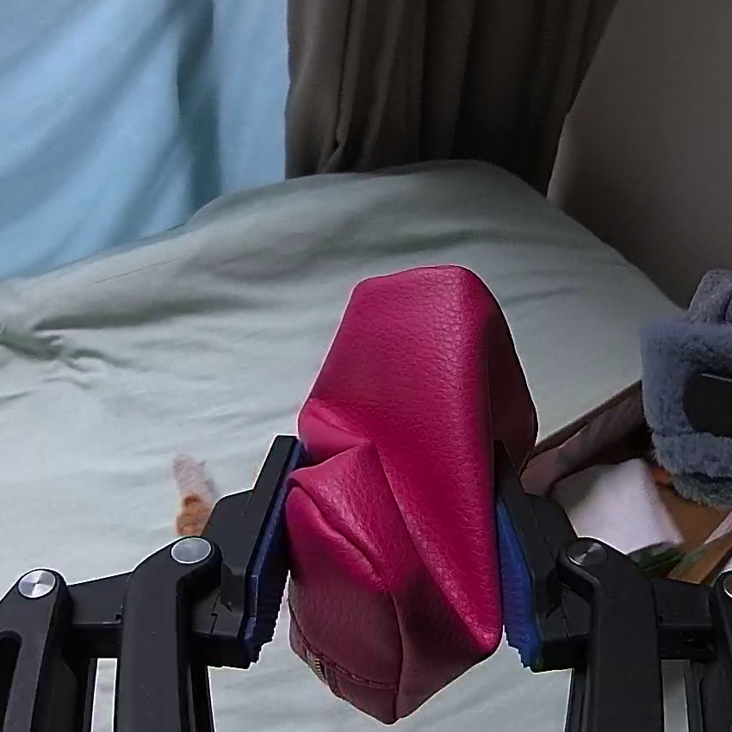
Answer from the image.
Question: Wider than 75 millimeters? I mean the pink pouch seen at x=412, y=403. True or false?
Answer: false

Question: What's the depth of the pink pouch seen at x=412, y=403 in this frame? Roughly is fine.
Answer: 0.11 meters

